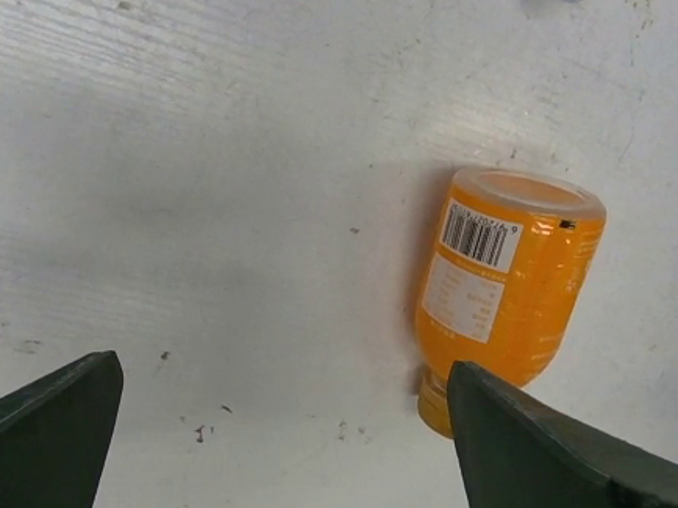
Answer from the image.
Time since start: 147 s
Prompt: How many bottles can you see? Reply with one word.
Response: One

Prompt: Find the distance between point column 344, row 252 and the orange bottle at column 508, row 286. Answer in cm.
Response: approx 7.2 cm

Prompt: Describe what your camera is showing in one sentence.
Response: An orange bottle with a barcode lies on its side on a scuffed, pale surface, with the dark fingers of my gripper at the lower corners.

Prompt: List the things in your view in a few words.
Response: Orange bottle, pale scuffed surface, dark gripper fingers

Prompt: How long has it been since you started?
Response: 147 seconds

